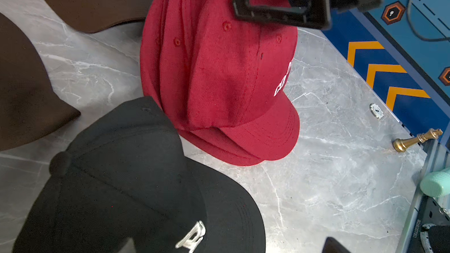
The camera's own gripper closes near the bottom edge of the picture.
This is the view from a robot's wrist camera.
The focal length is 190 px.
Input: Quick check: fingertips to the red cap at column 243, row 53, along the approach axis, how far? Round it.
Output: approximately 5 inches
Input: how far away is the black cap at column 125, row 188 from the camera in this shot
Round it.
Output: approximately 5 inches
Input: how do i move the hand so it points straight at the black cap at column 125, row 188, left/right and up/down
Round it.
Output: left by 3 inches, then up by 0 inches
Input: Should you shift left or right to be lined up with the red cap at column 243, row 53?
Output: right
